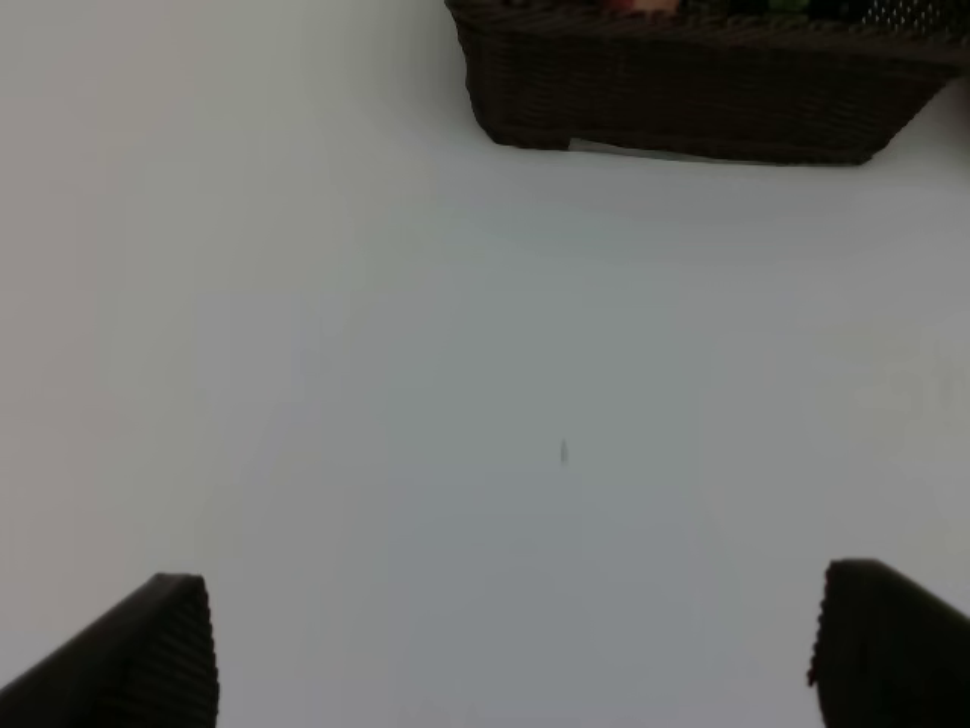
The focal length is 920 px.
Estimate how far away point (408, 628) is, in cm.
36.9
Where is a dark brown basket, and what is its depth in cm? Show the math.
Pixel: (697, 91)
Edge pixels: (466, 82), (949, 82)
Apparent size = 949 - 466 = 483 px
Real size: about 24.4 cm
Distance from the camera = focal length * real size / apparent size = 920 * 24.4 / 483 = 46.5 cm
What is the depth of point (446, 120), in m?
0.529
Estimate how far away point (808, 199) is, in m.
0.517
